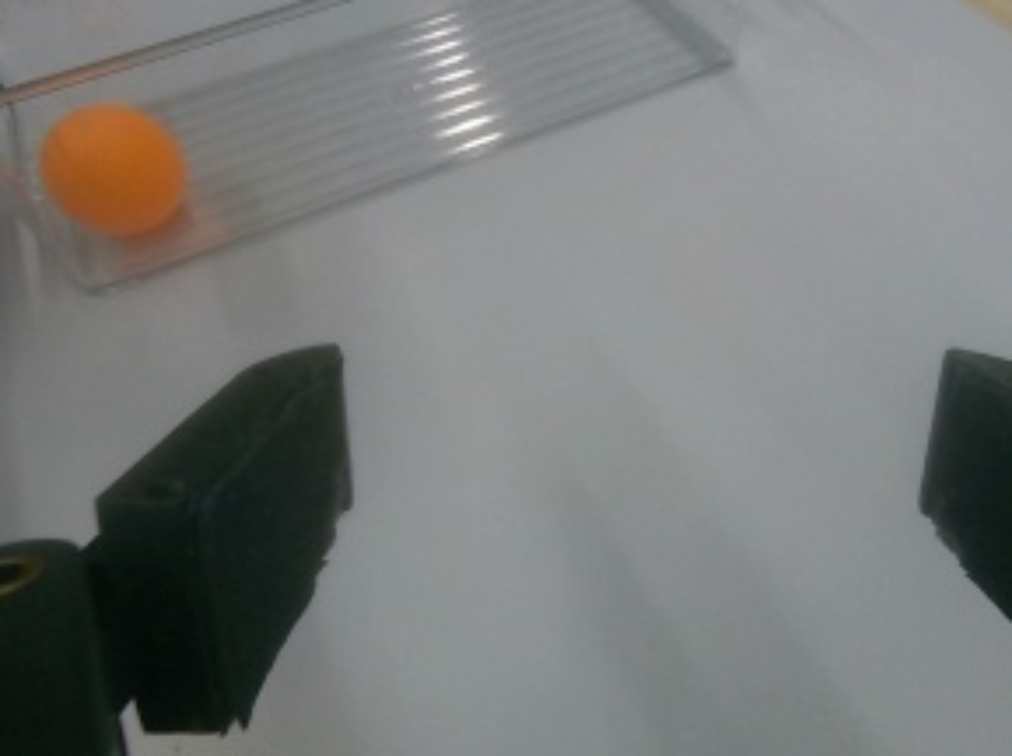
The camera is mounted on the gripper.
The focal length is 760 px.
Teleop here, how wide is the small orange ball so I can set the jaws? roughly 4.3 centimetres
